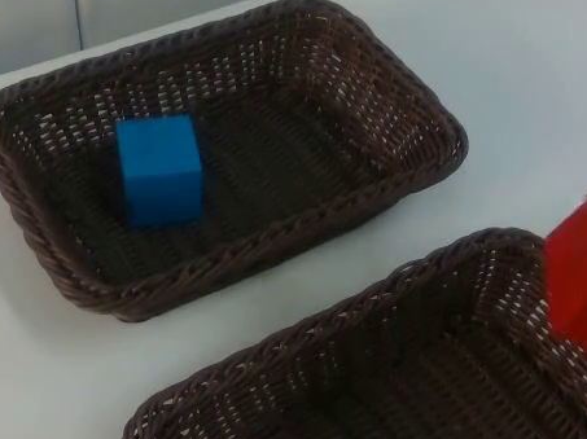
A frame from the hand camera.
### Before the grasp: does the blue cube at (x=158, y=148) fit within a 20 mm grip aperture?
No.

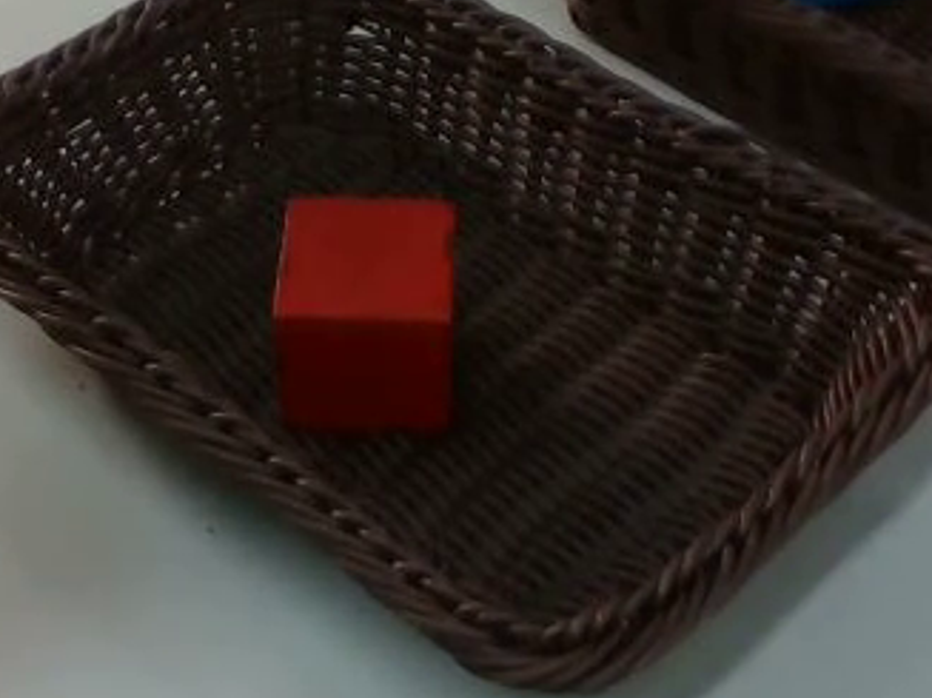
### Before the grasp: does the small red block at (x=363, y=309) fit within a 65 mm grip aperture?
Yes.

